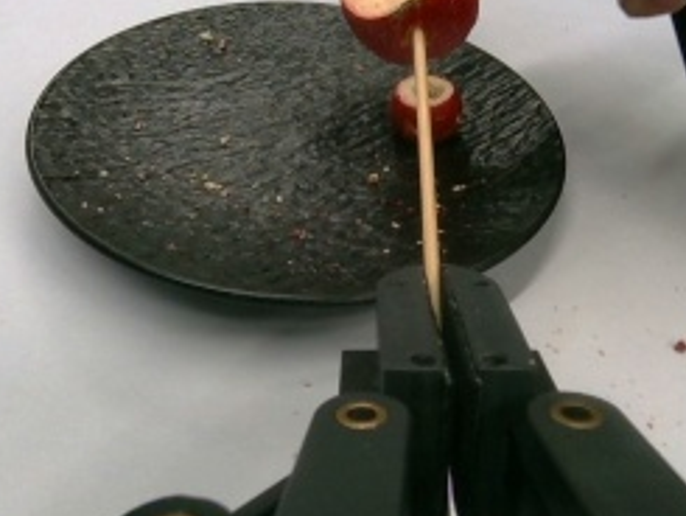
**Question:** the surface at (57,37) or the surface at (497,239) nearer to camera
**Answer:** surface at (497,239)

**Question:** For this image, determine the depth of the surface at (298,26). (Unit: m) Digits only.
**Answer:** 0.314

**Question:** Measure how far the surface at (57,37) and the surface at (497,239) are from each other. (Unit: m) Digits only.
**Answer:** 0.258

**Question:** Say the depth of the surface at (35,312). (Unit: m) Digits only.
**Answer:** 0.197

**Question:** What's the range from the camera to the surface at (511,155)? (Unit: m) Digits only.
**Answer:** 0.250

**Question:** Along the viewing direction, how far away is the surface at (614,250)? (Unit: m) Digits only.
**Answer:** 0.237

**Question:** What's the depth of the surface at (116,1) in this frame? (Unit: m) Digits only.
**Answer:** 0.361

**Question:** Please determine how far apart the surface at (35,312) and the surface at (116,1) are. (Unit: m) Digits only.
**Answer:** 0.234

